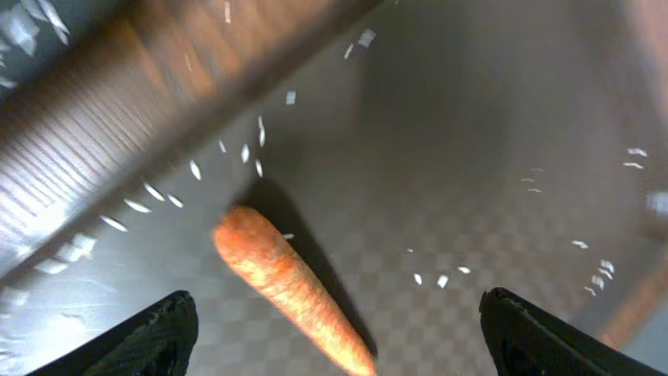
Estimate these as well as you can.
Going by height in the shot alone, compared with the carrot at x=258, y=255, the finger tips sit lower.
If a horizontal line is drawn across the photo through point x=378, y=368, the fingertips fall above it.
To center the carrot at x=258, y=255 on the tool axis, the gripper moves 0.034 m to the left and 0.021 m down.
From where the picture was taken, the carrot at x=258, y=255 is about 0.151 m away.
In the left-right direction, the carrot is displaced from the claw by 0.034 m to the left.
